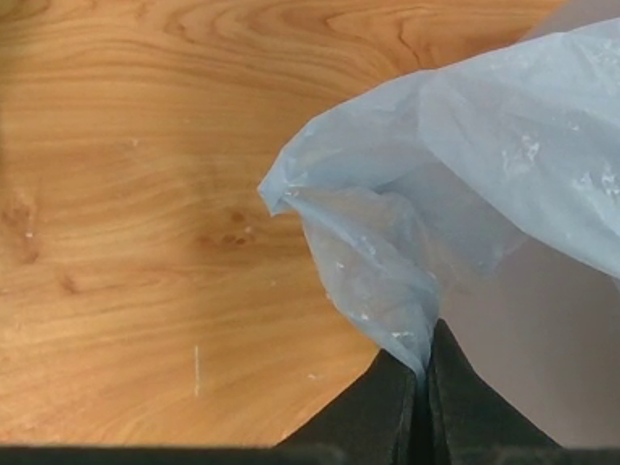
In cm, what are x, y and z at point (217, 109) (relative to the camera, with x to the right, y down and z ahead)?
(-4.2, -5.8, 34.3)

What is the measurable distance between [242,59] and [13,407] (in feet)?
0.604

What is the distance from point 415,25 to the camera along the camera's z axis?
0.371 metres

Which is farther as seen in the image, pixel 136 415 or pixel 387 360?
pixel 136 415

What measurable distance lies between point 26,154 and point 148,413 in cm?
12.4

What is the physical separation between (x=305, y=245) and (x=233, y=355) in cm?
6.2

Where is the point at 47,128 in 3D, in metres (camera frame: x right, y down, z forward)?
(-0.111, -0.045, 0.325)

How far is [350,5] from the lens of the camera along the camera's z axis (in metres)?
0.363

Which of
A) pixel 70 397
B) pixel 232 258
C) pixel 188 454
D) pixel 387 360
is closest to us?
pixel 188 454

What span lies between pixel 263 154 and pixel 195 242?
0.174 ft

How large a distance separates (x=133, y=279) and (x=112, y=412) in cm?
5.8

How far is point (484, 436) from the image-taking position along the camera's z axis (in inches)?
3.26

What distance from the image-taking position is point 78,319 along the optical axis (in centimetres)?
32.2

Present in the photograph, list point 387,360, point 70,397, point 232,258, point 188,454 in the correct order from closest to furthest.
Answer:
point 188,454
point 387,360
point 70,397
point 232,258

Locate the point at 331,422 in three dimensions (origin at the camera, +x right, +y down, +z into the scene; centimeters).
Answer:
(0.3, 2.5, 9.1)

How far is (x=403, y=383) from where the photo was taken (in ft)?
0.344

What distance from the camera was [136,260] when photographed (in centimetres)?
32.9

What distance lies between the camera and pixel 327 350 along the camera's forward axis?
345mm

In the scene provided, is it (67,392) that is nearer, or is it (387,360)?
(387,360)

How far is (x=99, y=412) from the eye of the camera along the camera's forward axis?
32.0 centimetres

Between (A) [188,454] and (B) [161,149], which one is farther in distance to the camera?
(B) [161,149]

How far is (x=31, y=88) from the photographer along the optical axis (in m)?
0.325

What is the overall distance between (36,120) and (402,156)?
9.40 inches
